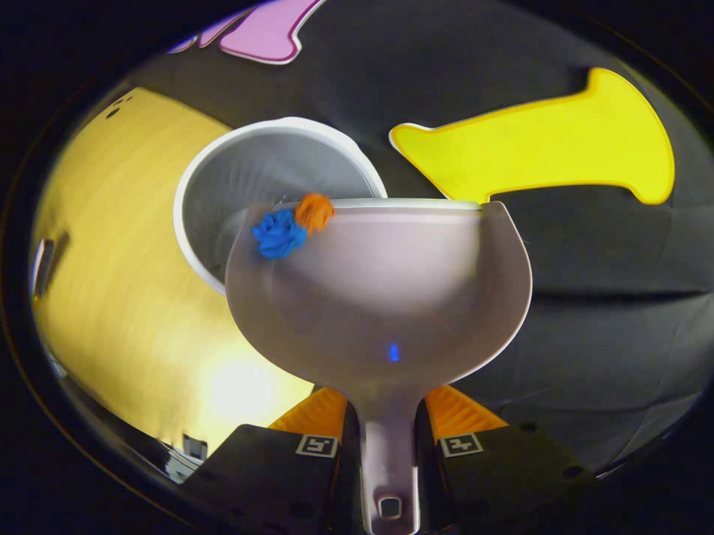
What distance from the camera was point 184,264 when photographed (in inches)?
13.02

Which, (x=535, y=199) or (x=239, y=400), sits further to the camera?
(x=239, y=400)

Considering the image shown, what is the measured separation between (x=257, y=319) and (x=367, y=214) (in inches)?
4.61

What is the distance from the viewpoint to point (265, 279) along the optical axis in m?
0.17

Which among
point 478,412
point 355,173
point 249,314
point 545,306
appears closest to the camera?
point 478,412

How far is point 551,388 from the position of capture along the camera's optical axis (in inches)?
13.90

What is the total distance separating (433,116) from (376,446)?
269 mm

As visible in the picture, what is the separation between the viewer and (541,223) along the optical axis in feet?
0.70

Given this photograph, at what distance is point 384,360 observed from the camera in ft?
0.48

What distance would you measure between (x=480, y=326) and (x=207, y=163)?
0.959 feet

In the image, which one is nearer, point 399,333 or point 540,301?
point 399,333

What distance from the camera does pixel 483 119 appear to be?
0.14 m

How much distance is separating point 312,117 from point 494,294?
0.959ft

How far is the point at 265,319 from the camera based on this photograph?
0.15 metres

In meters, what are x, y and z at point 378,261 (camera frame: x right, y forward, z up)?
(0.016, 0.175, 0.005)

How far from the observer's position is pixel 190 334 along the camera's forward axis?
1.055 feet

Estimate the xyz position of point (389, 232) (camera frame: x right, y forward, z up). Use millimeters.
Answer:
(24, 176, 30)

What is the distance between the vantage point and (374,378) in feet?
0.41

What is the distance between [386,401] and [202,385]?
409 millimetres

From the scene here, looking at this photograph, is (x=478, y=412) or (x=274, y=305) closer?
(x=478, y=412)

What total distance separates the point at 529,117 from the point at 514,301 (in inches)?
6.52

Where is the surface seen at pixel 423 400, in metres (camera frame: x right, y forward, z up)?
(0.031, 0.098, -0.076)

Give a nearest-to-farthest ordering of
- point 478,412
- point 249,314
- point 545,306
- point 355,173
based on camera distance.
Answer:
point 478,412 < point 249,314 < point 355,173 < point 545,306
